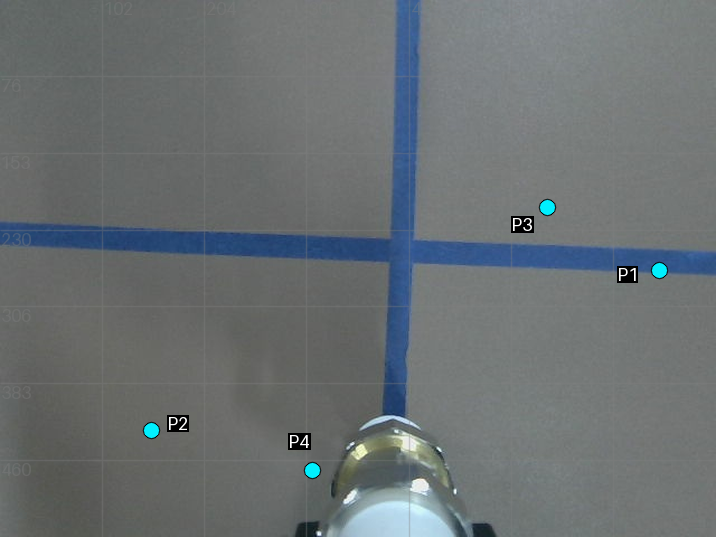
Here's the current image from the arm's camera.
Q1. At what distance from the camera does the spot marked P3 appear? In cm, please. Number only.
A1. 22.0

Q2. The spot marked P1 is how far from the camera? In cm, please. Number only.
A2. 22.0

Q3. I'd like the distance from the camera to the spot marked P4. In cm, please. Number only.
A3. 22.8

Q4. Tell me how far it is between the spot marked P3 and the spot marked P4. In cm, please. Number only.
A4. 15.2

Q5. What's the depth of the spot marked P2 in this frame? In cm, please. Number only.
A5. 22.9

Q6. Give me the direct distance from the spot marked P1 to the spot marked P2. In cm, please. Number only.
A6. 23.0

